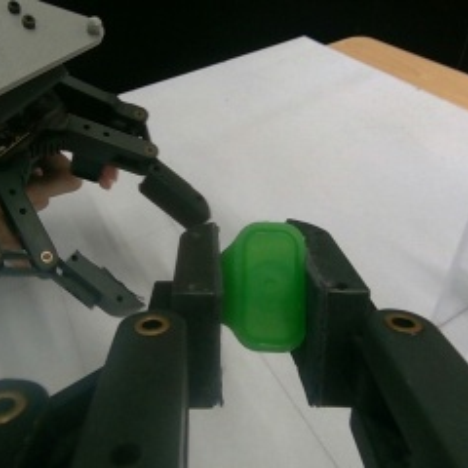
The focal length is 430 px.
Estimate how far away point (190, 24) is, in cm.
90.3
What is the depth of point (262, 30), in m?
1.001
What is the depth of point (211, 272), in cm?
8.4
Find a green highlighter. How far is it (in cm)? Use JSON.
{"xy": [264, 258], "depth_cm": 8.8}
